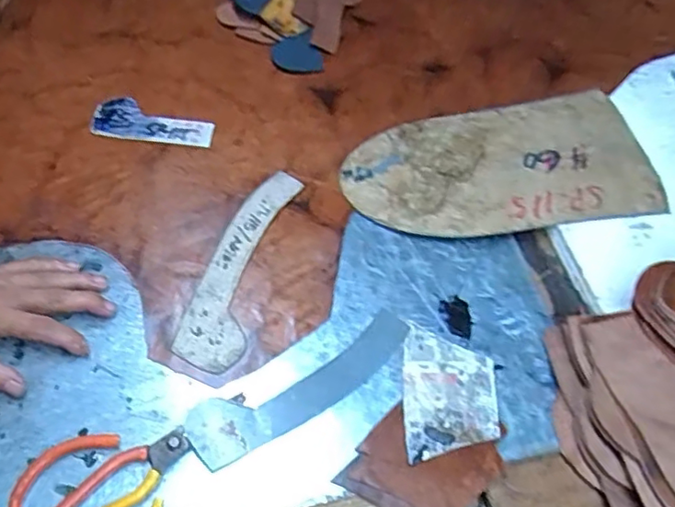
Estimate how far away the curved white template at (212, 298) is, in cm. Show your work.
Opposite edges: (293, 176), (195, 370)
Real span ≈ 19.3 cm
Apparent span = sqrt((293 - 195)^2 + (370 - 176)^2) = 217 px
Focal length ≈ 590 px
Depth = focal length * real span / apparent span = 590 * 19.3 / 217 = 52.5 cm
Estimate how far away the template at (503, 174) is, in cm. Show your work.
Opposite edges: (341, 191), (644, 149)
Real span ≈ 29.2 cm
Apparent span = sqrt((644 - 341)^2 + (191 - 149)^2) = 306 px
Depth = focal length * real span / apparent span = 590 * 29.2 / 306 = 56.3 cm
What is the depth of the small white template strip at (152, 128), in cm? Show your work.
Opposite edges: (92, 115), (214, 129)
Real span ≈ 12.4 cm
Apparent span = sqrt((214 - 92)^2 + (129 - 115)^2) = 123 px
Depth = focal length * real span / apparent span = 590 * 12.4 / 123 = 59.5 cm
